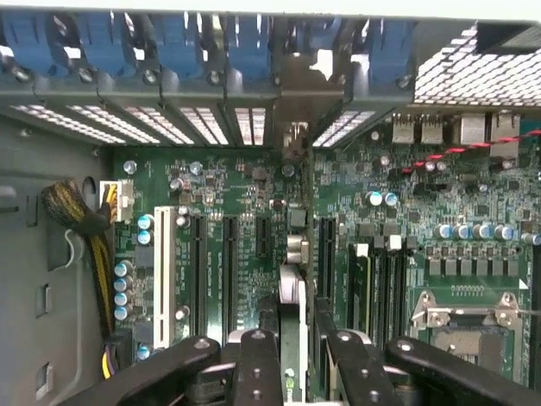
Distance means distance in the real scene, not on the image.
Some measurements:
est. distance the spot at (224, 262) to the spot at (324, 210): 7.3 cm
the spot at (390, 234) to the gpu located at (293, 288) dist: 10.0 cm
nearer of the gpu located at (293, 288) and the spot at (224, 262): The gpu located at (293, 288)
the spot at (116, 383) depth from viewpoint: 8.0 cm
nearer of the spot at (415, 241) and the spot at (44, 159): The spot at (44, 159)
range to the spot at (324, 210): 22.1 cm
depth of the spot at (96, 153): 20.5 cm
